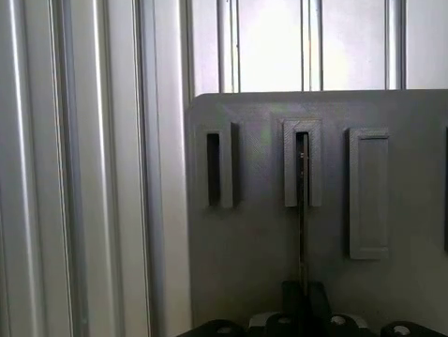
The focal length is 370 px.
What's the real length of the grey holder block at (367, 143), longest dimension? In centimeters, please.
6cm
